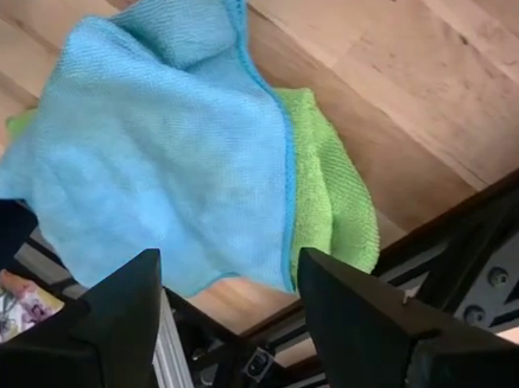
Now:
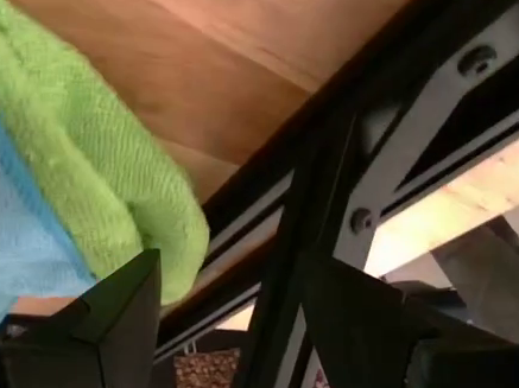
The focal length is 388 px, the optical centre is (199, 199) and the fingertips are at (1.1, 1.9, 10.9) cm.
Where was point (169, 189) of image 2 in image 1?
[364, 214]
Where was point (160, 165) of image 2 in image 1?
[364, 198]
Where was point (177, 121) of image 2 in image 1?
[375, 186]
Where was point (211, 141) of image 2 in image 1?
[394, 207]
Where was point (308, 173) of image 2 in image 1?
[460, 243]
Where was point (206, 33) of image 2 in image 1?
[410, 135]
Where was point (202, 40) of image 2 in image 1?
[407, 139]
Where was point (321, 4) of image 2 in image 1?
[493, 132]
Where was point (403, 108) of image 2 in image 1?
out of view
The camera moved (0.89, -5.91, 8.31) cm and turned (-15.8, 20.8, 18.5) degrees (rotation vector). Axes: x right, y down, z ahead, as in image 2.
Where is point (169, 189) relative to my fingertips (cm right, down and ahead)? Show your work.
In image 1: (364, 214)
Lens distortion: small
With the camera's turn undone = (364, 214) rotated by (15.8, -20.8, -18.5) degrees = (198, 79)
Parallax in y = 79 − 189 = -110 px
Pixels from centre = 79 − 199 = -120 px
Depth = (focal length × move down − pixels from centre × move ahead) / parallax = (388 × (-5.91) − (-120) × 8.31) / (-110) = (-2293.08 − (-997.2)) / (-110) = -1295.88 / (-110) = 11.8 cm
Right of the camera = (x − centre x) × depth / focal length = (169 − 199) × 11.8 / 388 = -0.9 cm
Down from the camera = (y − centre y) × depth / focal length = (189 − 199) × 11.8 / 388 = -0.3 cm
Offset = (right, down, depth) − fingertips = (-0.9, -0.3, 11.8) − (1.1, 1.9, 10.9) = (-2.0, -2.2, 0.9) cm
Between the fingers? maybe
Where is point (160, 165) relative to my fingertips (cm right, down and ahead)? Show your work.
In image 1: (364, 198)
Lens distortion: small
With the camera's turn undone = (364, 198) rotated by (15.8, -20.8, -18.5) degrees = (194, 64)
Parallax in y = 64 − 165 = -101 px
Pixels from centre = 64 − 199 = -135 px
Depth = (focal length × move down − pixels from centre × move ahead) / parallax = (388 × (-5.91) − (-135) × 8.31) / (-101) = (-2293.08 − (-1121.85)) / (-101) = -1171.23 / (-101) = 11.6 cm
Right of the camera = (x − centre x) × depth / focal length = (160 − 199) × 11.6 / 388 = -1.2 cm
Down from the camera = (y − centre y) × depth / focal length = (165 − 199) × 11.6 / 388 = -1.0 cm
Offset = (right, down, depth) − fingertips = (-1.2, -1.0, 11.6) − (1.1, 1.9, 10.9) = (-2.3, -2.9, 0.7) cm
Between the fingers? no
